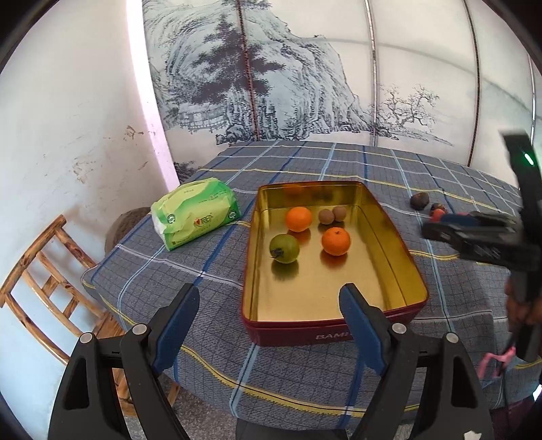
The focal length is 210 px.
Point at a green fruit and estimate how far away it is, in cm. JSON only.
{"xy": [284, 249], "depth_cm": 24.6}
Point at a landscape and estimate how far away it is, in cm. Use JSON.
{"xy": [271, 78], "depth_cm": 65.7}
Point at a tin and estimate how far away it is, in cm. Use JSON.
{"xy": [399, 243], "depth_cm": 20.8}
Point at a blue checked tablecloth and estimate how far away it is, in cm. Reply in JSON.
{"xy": [209, 257], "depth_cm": 28.3}
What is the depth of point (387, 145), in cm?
71.7
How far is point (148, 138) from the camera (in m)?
0.880
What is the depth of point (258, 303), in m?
0.221
